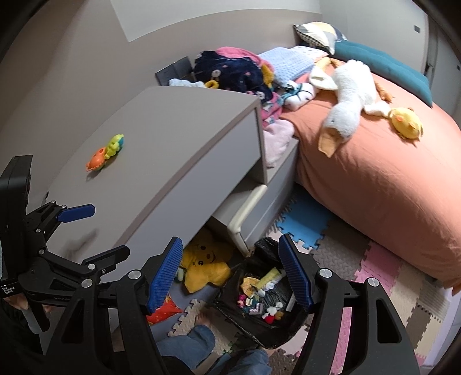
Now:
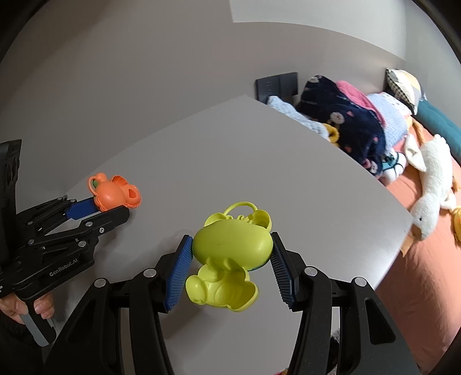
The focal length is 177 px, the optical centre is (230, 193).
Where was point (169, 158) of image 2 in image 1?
[105, 135]
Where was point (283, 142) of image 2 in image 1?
[164, 99]
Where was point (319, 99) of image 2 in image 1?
[204, 67]
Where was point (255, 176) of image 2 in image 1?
[145, 120]
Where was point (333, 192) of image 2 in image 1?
[186, 107]
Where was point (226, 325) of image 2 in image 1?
[124, 183]
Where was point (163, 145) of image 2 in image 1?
[102, 131]
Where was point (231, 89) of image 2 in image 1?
[139, 85]
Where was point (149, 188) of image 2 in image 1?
[95, 152]
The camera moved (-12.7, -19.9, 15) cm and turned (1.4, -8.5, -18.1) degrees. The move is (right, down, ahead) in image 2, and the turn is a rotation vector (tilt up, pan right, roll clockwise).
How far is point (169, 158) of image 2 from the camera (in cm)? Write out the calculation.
In image 1: (105, 135)
Lens distortion: too large to triangulate
Depth by eye ≈ 31.8 cm
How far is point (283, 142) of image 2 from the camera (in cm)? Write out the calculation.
In image 1: (164, 99)
Lens distortion: too large to triangulate
Depth by eye ≈ 29.5 cm
